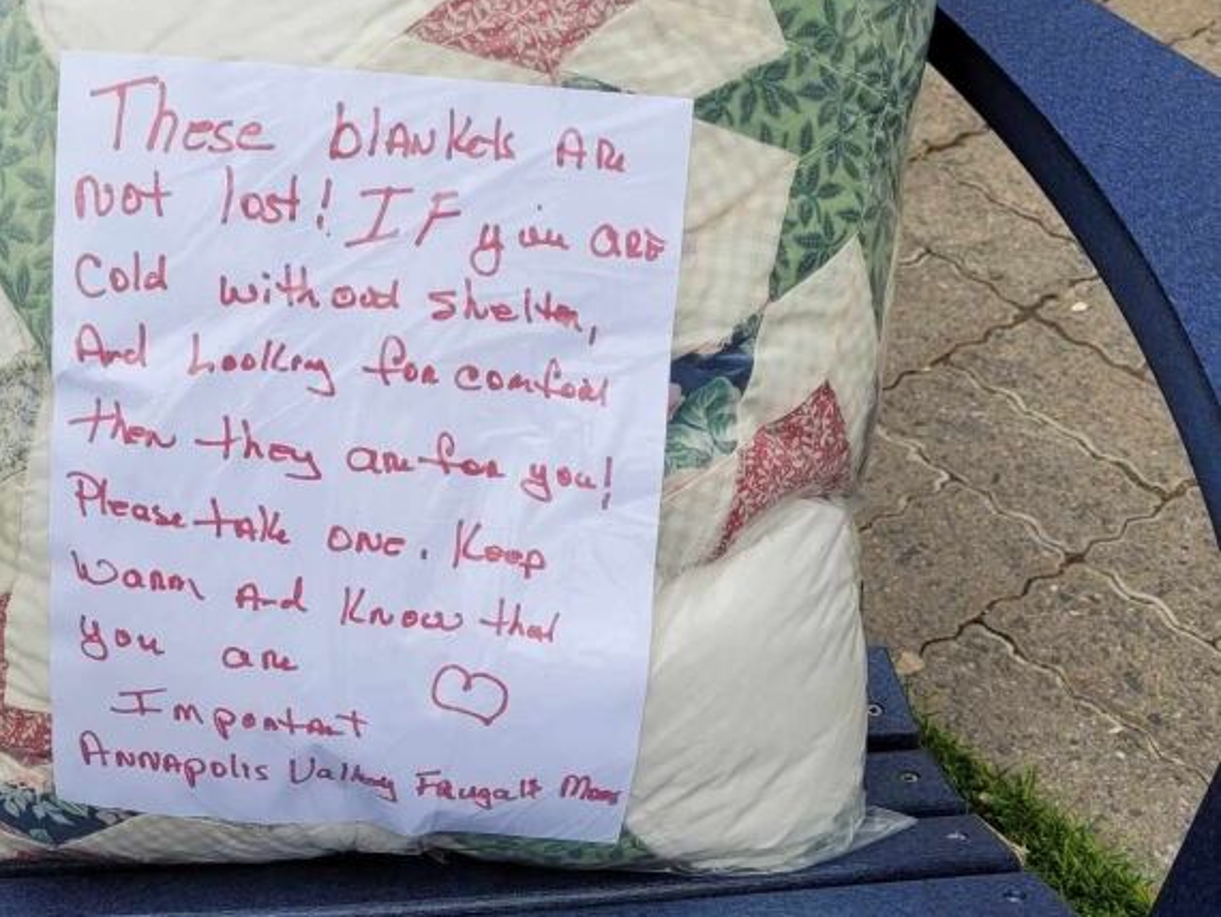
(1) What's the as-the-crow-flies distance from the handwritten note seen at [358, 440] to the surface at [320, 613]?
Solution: approx 2.5 inches
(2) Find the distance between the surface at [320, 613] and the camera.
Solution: 39.9 inches or so.
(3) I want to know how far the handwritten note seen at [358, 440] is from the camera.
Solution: Somewhere near 39.6 inches.
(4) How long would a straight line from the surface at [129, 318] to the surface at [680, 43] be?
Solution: Best guess: 8.6 inches.
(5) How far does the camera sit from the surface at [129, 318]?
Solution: The camera is 39.6 inches from the surface at [129, 318].
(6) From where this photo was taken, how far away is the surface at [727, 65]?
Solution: Looks like 39.5 inches.
